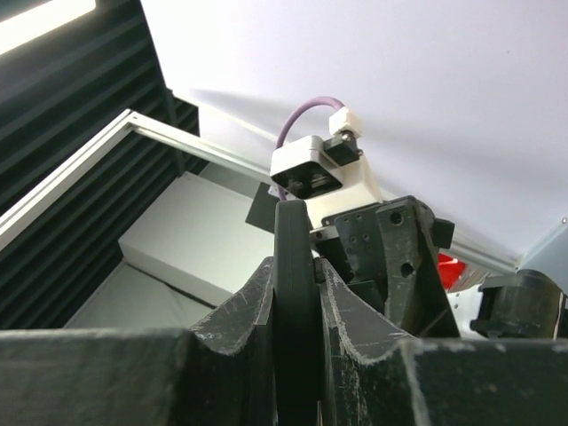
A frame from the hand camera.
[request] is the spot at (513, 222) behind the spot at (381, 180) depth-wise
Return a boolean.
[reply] False
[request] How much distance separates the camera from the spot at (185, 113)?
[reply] About 3.20 meters
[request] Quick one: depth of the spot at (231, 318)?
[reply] About 0.10 meters
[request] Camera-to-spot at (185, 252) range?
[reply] About 3.10 meters
